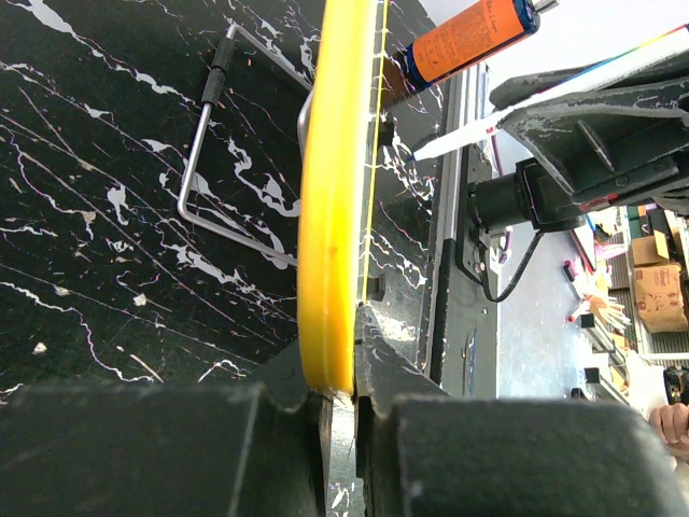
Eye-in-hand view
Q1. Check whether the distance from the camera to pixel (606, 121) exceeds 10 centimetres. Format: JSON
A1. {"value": true}

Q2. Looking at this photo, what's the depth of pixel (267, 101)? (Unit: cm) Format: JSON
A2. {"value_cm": 31.3}

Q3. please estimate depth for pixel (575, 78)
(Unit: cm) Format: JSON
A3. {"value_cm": 18.5}

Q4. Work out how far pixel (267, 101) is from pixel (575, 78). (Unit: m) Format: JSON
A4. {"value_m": 0.210}

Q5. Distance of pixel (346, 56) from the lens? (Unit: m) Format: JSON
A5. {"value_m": 0.064}

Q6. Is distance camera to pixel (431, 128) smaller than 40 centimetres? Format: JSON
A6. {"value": false}

